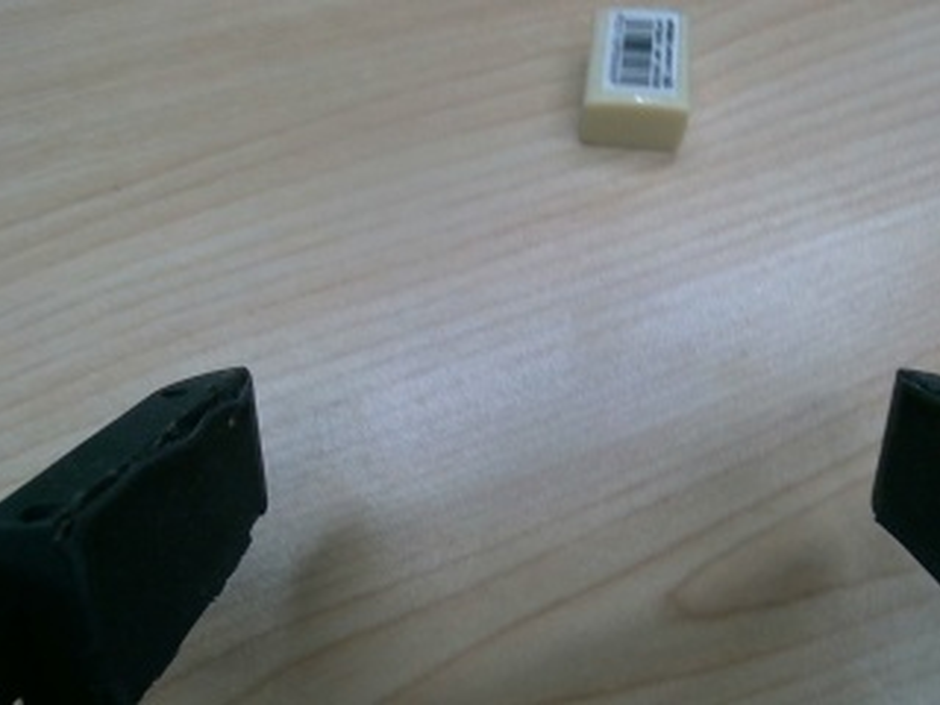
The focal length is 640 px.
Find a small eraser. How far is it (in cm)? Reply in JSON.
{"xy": [635, 95], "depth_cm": 13.3}
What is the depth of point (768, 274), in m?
0.13
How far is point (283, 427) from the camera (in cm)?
11.6
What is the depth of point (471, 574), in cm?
10.4
